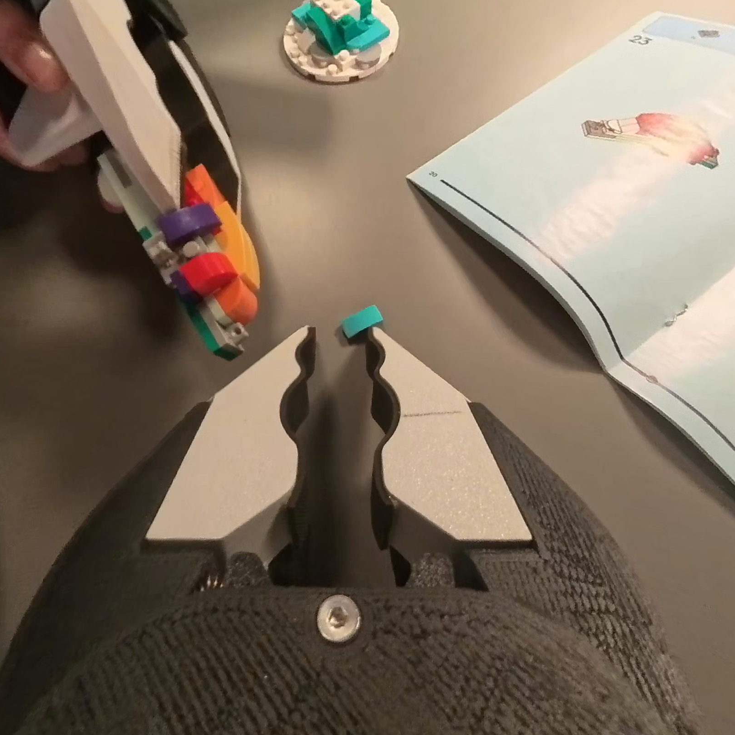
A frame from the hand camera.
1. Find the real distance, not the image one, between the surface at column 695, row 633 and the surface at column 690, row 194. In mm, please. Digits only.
163
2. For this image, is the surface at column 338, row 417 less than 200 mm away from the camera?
Yes
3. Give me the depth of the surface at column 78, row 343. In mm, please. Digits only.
154
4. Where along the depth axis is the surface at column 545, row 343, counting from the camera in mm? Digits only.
157
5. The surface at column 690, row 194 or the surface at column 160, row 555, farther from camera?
surface at column 690, row 194
